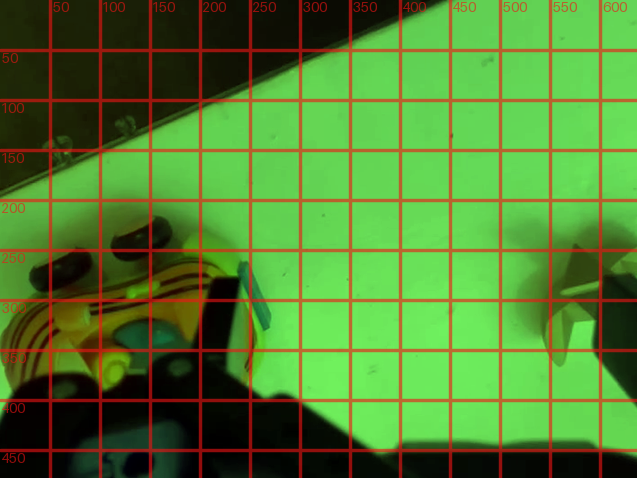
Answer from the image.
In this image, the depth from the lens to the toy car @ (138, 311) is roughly 0.283 m.
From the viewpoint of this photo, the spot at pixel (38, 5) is 1.103 m away.
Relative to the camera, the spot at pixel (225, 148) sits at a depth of 0.312 m.
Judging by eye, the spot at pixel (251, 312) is 0.302 m from the camera.
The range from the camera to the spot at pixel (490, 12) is 0.296 m.
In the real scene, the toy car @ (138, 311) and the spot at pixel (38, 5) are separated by 1.010 m, point to point.
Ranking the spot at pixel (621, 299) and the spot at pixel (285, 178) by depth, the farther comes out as the spot at pixel (285, 178).
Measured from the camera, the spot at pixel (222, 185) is 0.317 m away.
